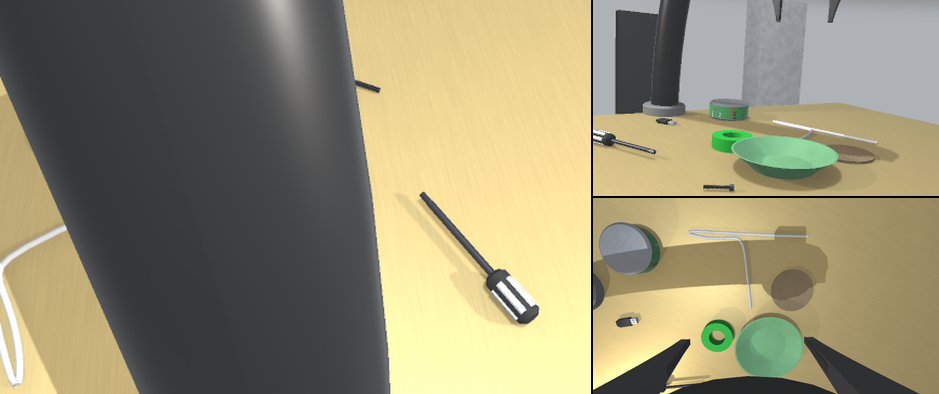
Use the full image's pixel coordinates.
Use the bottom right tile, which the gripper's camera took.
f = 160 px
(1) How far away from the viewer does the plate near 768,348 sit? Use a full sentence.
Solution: From the viewpoint of this photo, the plate near 768,348 is 344 mm away.
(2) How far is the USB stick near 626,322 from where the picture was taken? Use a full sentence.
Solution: From the viewpoint of this photo, the USB stick near 626,322 is 283 mm away.
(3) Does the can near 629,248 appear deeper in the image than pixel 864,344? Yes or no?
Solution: No
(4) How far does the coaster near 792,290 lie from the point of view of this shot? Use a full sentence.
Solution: In this image, the depth of the coaster near 792,290 is roughly 321 mm.
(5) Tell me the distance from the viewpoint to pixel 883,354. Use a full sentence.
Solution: Pixel 883,354 has a depth from the camera of 392 mm.
